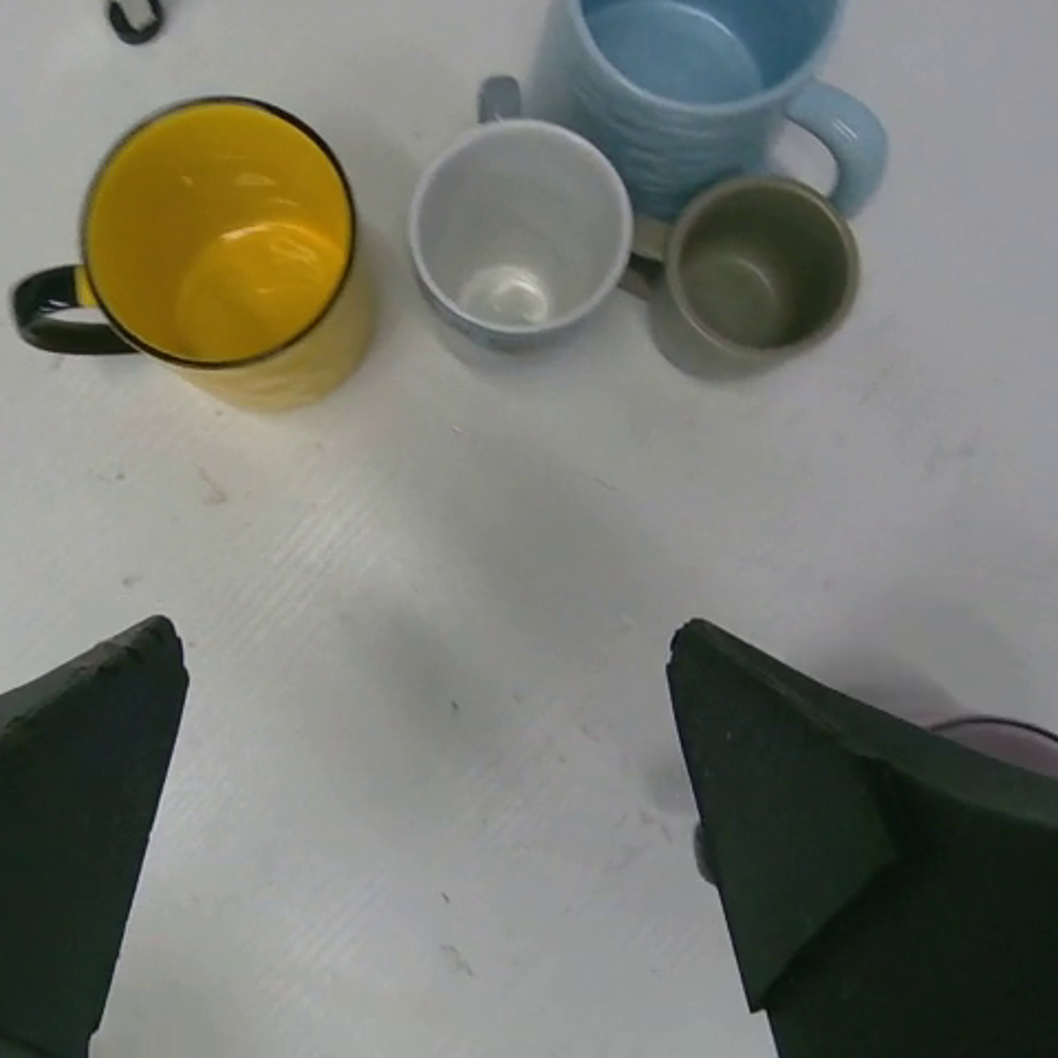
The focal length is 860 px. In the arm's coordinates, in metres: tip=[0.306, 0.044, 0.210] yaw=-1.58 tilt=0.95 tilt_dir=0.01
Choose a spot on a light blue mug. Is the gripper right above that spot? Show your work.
Light blue mug: pixel (688, 120)
Where the gripper would land: (441, 611)
Error right in the picture ~ 0.079 m
Error up in the picture ~ 0.159 m
Picture right, in the arm's axes = (cos(yaw), sin(yaw)) = (cos(-1.58), sin(-1.58)) = (-0.009, -1.000)
Picture up, in the arm's axes = (-sin(yaw), cos(yaw)) = (1.000, -0.009)
Move = error right * picture right + error up * picture up = 0.079 * (-0.009, -1.000) + 0.159 * (1.000, -0.009) = (0.158, -0.080) m
New position = tip + move = (0.306, 0.044) + (0.158, -0.080) = (0.464, -0.036) m
Length of the move = sqrt(0.158**2 + (-0.080)**2) = 0.177 m
Lined up (within 0.02 m)? 0.177 >= 0.02, so no
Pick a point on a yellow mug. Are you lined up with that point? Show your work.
Yellow mug: pixel (223, 270)
Where the gripper would land: (441, 611)
Error right in the picture ~ -0.089 m
Error up in the picture ~ 0.137 m
Picture right, in the arm's axes = (cos(yaw), sin(yaw)) = (cos(-1.58), sin(-1.58)) = (-0.009, -1.000)
Picture up, in the arm's axes = (-sin(yaw), cos(yaw)) = (1.000, -0.009)
Move = error right * picture right + error up * picture up = -0.089 * (-0.009, -1.000) + 0.137 * (1.000, -0.009) = (0.138, 0.088) m
New position = tip + move = (0.306, 0.044) + (0.138, 0.088) = (0.444, 0.132) m
Length of the move = sqrt(0.138**2 + 0.088**2) = 0.164 m
Lined up (within 0.02 m)? 0.164 >= 0.02, so no
